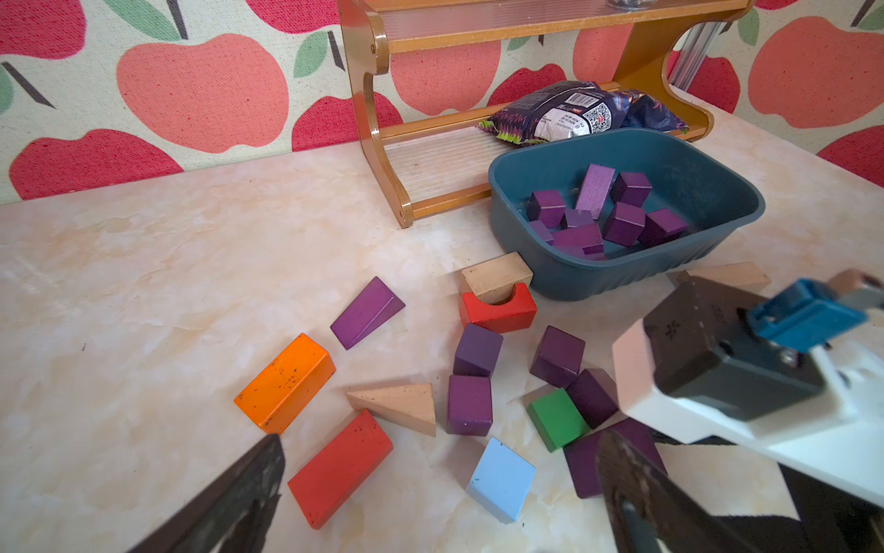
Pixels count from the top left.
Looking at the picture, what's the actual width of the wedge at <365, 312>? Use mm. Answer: 31
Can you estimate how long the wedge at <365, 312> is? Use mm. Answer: 59
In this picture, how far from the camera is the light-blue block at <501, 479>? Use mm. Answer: 179
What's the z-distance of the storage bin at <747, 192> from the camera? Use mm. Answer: 298
